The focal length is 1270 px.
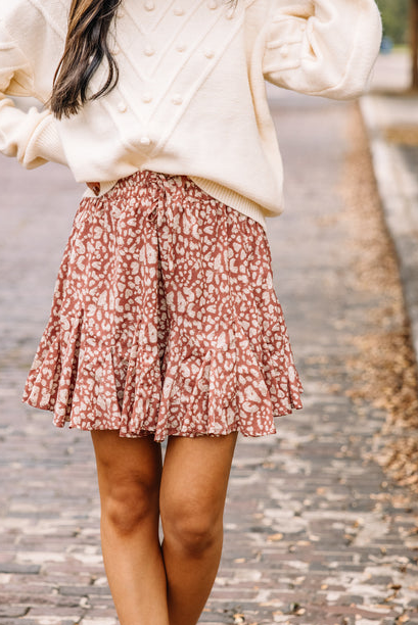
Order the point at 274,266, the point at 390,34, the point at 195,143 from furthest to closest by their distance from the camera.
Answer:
1. the point at 390,34
2. the point at 274,266
3. the point at 195,143

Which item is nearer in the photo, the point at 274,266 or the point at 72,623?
the point at 72,623

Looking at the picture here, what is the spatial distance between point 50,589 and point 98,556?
1.10 ft

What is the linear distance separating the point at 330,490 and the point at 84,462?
1055mm

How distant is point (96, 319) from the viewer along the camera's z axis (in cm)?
275

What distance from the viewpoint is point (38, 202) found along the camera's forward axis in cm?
1312

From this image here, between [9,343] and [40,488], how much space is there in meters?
2.34

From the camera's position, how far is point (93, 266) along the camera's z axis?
2.75 m

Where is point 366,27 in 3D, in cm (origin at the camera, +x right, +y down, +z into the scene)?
(34, -61, 274)

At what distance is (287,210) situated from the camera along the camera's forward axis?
1274 centimetres

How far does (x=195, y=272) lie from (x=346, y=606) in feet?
5.33

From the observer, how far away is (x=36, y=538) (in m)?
4.40

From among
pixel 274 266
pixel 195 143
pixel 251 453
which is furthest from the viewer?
pixel 274 266

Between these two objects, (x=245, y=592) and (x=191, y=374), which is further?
(x=245, y=592)

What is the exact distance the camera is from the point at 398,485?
5.06 meters

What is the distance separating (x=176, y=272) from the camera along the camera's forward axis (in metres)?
2.73

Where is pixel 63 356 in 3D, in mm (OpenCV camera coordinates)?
(-322, 99, 2818)

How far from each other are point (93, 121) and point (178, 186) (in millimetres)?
234

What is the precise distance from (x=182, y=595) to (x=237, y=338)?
63 centimetres

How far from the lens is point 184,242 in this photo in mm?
2723

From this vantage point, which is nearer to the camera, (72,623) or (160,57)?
(160,57)

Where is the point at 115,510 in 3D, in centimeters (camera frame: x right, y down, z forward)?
(-21, 45, 286)

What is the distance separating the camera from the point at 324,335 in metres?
7.51
